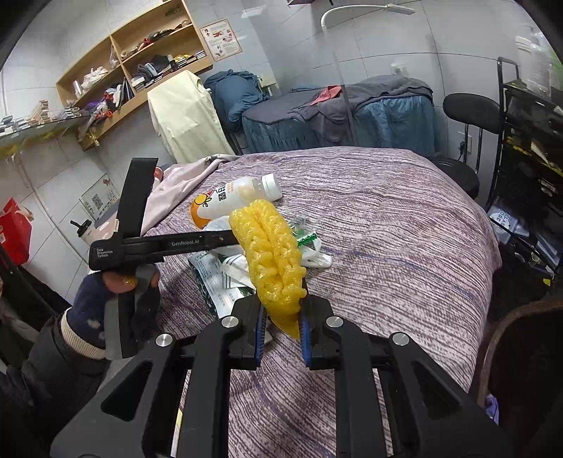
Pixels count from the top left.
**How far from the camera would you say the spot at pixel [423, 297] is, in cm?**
13.3 cm

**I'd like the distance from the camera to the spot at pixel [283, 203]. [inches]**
12.4 in

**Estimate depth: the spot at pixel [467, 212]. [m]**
0.169 m

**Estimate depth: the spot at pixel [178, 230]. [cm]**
42.7 cm

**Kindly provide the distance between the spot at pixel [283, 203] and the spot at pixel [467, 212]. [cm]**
24.5 cm

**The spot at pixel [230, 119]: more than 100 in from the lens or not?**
no

